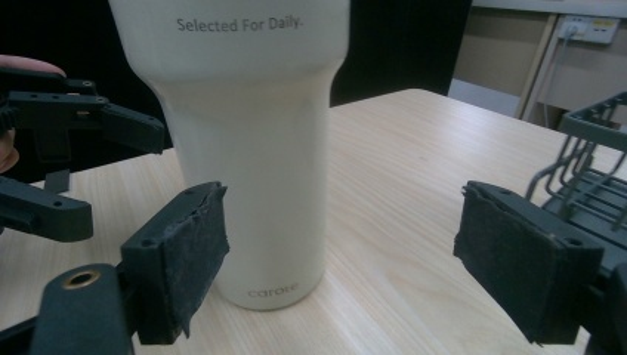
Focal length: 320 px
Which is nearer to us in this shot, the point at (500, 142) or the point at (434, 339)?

The point at (434, 339)

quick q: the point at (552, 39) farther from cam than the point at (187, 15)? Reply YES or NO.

YES

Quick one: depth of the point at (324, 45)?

12.4 centimetres

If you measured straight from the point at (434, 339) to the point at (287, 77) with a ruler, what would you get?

16.5 centimetres

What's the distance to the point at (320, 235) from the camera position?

19.3 centimetres

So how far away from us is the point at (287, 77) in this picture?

12.3 centimetres

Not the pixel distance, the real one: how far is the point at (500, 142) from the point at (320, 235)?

31.4 centimetres

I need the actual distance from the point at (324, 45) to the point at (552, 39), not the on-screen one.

160.4 centimetres

